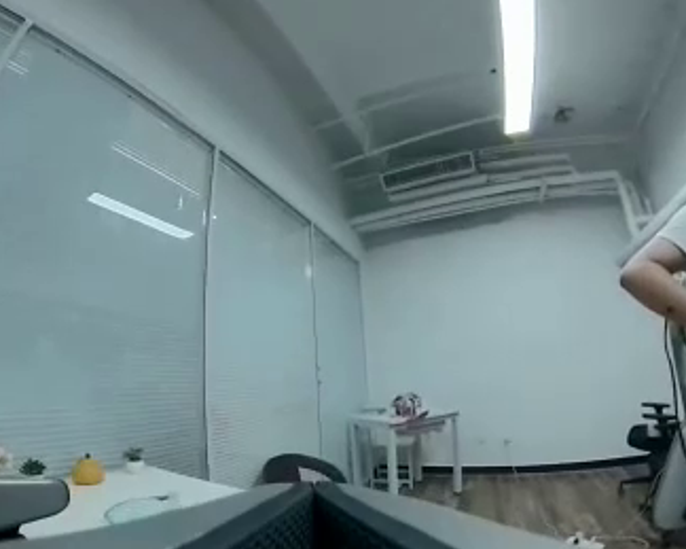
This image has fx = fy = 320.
Question: Check whether pixel (x=530, y=471) lies at a greater depth than pixel (x=443, y=244).
A: Yes
B: No
Answer: B: No

Question: Is pixel (x=81, y=162) more remote from the camera than pixel (x=570, y=511)?
A: Yes
B: No
Answer: B: No

Question: Which sits closer to the camera, pixel (x=432, y=149) or pixel (x=312, y=56), in this frame?
A: pixel (x=432, y=149)
B: pixel (x=312, y=56)
Answer: B: pixel (x=312, y=56)

Question: Depth of pixel (x=329, y=189) from the viewer?
A: 1.47 meters
B: 3.13 meters
Answer: B: 3.13 meters

Question: Determine the distance from pixel (x=329, y=189) to pixel (x=570, y=511).
A: 1.80 meters
B: 6.17 meters
C: 3.33 meters
D: 0.97 meters
Answer: C: 3.33 meters

Question: Distance between pixel (x=530, y=471) and pixel (x=81, y=162) please
A: 3.82 meters
B: 14.25 meters
C: 7.38 meters
Answer: A: 3.82 meters

